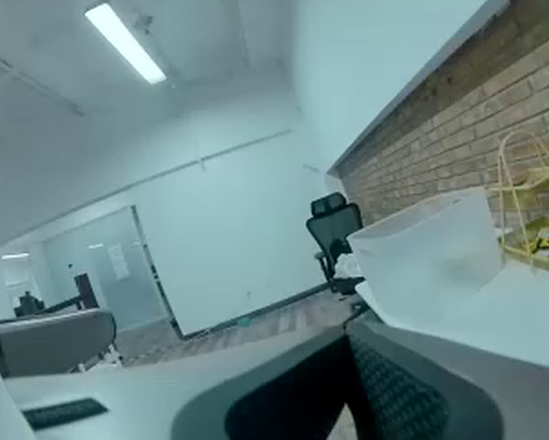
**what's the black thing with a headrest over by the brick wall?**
it's a black office chair.

**Depth of the point at x=537, y=201 from the viewer, in m? Reply in plain English.**
Roughly 0.58 m from the viewpoint.

**Depth to the point at x=399, y=277, please. Use m. Reply in plain English.**
0.58 m.

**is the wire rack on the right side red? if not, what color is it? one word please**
yellow

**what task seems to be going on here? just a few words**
unclear, maybe tidying a desk

**Looking at this photo, what's the depth of the point at x=136, y=297, in m? Reply in plain English.**
It's roughly 3.75 m from the lens.

**Is the camera more than 9 m away from the point at x=151, y=263?**
no

